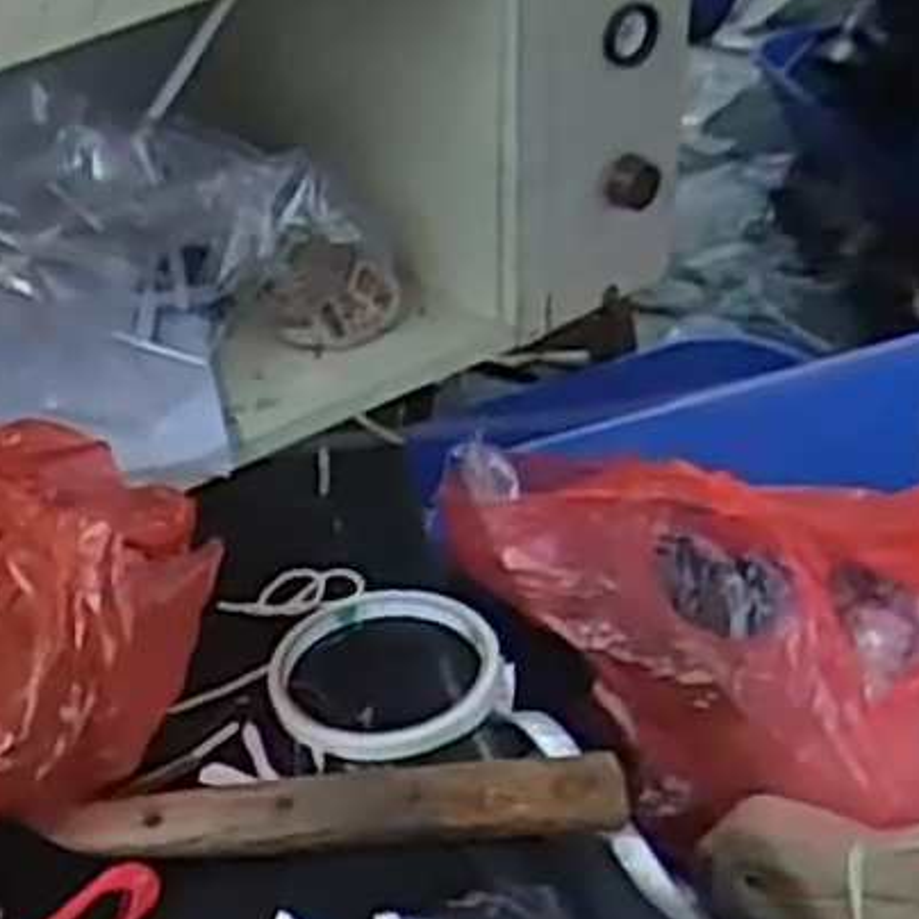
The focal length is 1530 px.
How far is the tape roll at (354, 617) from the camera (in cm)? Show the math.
Endpoints: (266, 676), (506, 676)
True span ≈ 9.1 cm
Span in pixels = 506 - 266 = 240 px
Distance from the camera = focal length * true span / span in pixels = 1530 * 9.1 / 240 = 58.0 cm
